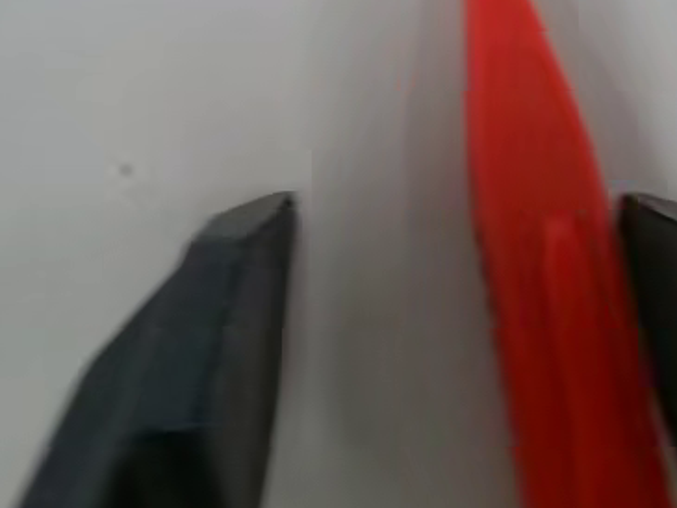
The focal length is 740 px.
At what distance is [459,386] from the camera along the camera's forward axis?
95mm

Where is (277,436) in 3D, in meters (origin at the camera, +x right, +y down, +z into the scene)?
(-0.007, 0.023, 0.095)

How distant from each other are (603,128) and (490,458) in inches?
1.99

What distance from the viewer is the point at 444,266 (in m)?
0.101

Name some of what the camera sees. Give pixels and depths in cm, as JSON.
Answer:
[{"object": "thin all-orange screwdriver", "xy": [549, 292], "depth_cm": 9.1}]

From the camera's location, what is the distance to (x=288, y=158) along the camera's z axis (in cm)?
10.9

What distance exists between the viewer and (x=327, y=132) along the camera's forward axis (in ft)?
0.359

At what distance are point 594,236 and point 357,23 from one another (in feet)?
0.168

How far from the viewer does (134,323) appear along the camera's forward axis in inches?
2.84

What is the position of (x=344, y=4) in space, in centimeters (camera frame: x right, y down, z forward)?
(0.1, -4.1, 11.7)

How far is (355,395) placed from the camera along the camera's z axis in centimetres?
9.6

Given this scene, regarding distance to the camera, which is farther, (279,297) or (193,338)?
(279,297)

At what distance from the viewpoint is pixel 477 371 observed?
95mm

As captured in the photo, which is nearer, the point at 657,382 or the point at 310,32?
the point at 657,382

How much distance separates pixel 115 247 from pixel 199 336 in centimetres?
4.3

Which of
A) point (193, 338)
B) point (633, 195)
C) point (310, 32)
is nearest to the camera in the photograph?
point (193, 338)

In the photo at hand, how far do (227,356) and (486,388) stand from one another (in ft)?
0.130

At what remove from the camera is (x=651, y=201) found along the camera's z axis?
93mm
